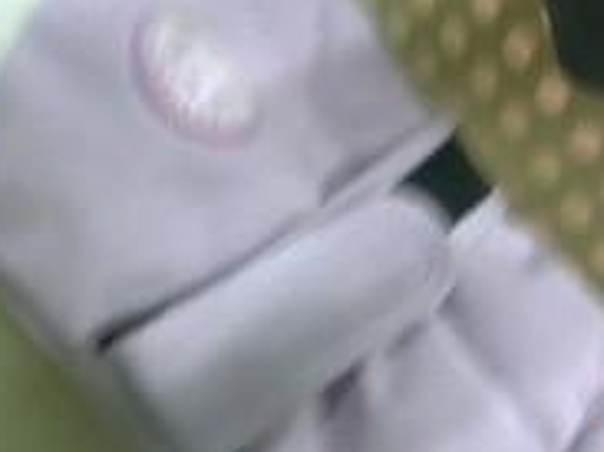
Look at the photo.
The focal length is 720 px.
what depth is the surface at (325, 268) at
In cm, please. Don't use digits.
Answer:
fourteen centimetres
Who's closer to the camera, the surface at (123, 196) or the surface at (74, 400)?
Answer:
the surface at (123, 196)
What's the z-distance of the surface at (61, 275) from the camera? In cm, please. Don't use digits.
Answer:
thirteen centimetres
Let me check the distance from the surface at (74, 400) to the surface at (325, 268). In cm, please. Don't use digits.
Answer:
eight centimetres
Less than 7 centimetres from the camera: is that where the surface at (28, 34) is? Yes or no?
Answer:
no
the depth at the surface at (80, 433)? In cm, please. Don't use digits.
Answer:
seventeen centimetres
